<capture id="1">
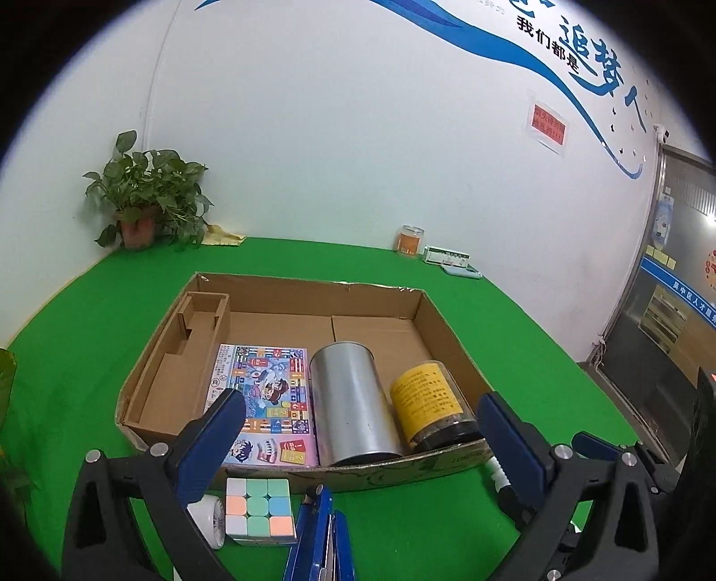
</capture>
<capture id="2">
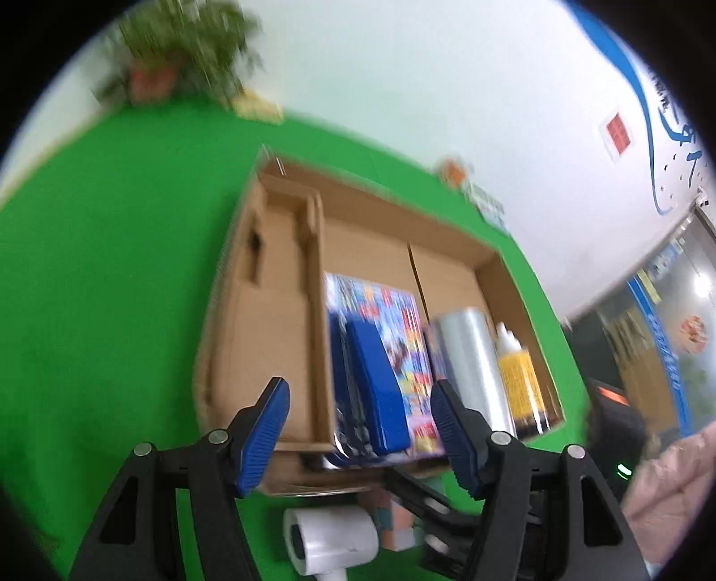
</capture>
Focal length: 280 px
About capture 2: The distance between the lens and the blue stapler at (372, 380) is 0.186 meters.
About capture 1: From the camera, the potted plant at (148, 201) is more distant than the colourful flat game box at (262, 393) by 0.265 meters.
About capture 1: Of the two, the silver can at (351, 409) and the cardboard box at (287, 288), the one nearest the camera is the silver can.
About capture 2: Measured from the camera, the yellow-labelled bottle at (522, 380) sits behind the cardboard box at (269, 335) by 0.079 meters.
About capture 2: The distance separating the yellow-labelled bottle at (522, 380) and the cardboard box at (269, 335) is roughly 0.281 meters.
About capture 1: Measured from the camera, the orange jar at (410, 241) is 0.955 meters away.
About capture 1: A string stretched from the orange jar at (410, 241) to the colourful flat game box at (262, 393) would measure 0.796 meters.
